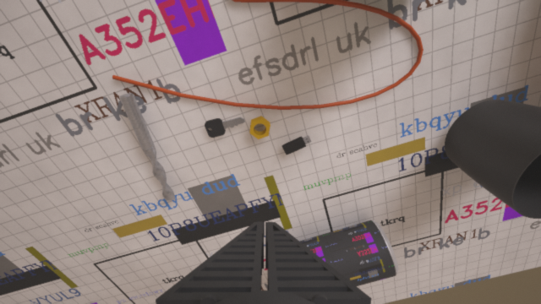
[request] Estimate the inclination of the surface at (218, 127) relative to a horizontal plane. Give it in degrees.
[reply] 1
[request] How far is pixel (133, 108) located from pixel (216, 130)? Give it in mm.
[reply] 78
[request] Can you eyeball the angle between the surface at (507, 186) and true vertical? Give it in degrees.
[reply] 0
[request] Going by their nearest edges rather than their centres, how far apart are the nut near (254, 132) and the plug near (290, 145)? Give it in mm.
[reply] 21
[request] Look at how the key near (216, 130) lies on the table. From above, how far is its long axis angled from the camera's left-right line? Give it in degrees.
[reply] 14
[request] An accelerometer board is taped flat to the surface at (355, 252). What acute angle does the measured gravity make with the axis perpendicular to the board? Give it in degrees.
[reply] 58
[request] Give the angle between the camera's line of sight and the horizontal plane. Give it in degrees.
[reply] 62
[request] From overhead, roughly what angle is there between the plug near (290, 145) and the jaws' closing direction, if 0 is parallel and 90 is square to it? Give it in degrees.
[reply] 27
